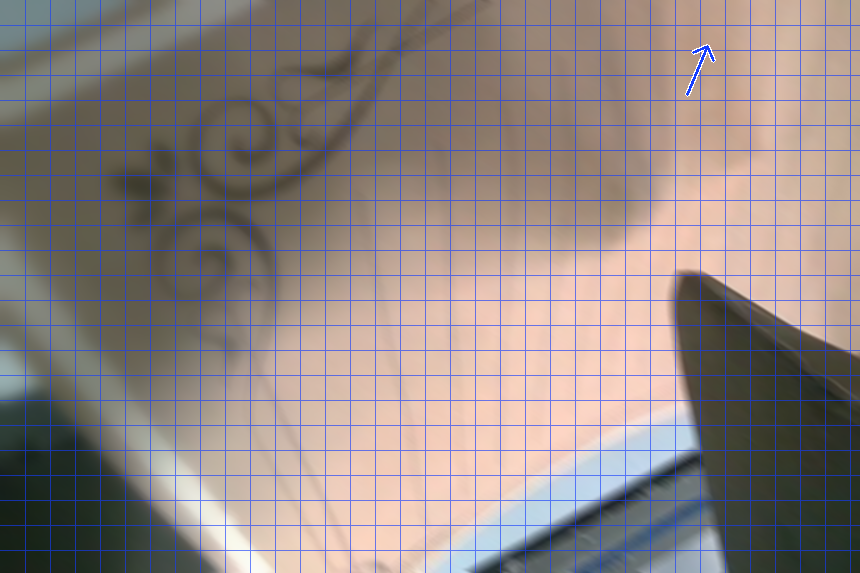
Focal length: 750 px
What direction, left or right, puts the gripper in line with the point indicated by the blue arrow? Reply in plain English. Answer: Right for the point indicated by the blue arrow.
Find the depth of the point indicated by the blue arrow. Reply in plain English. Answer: 14.9 centimeters.
